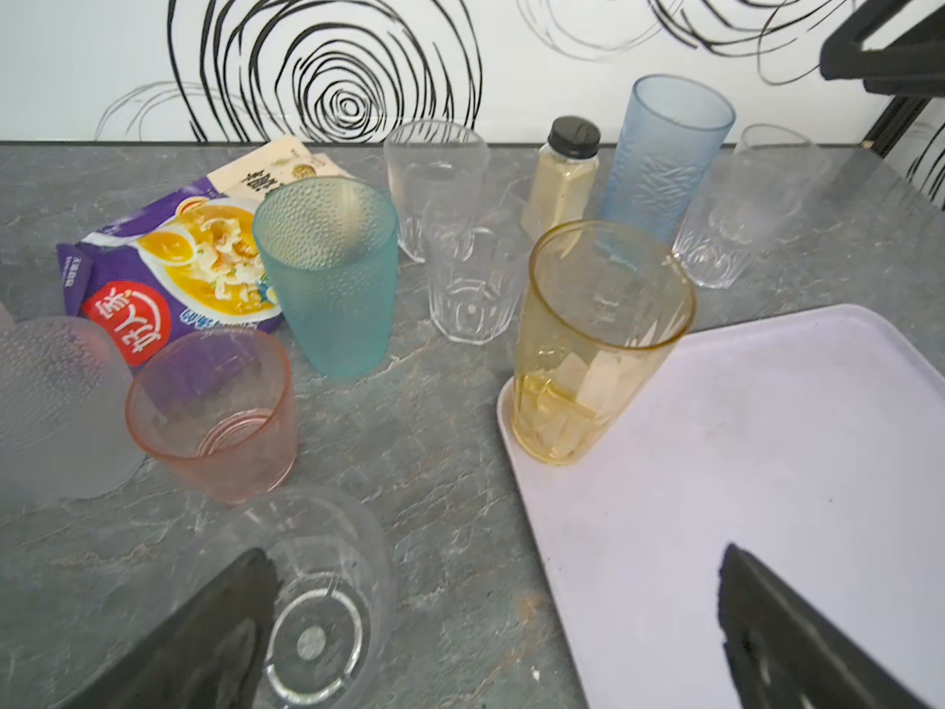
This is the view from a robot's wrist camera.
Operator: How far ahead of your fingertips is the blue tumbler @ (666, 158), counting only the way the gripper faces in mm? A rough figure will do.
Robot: 319 millimeters.
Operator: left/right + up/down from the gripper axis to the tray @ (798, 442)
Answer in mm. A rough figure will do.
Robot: 227 millimeters right, then 162 millimeters down.
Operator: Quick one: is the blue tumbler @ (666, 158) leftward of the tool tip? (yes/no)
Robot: No.
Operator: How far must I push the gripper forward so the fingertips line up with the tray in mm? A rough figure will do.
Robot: 209 millimeters.
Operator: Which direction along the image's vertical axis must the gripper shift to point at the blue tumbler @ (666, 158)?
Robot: Up.
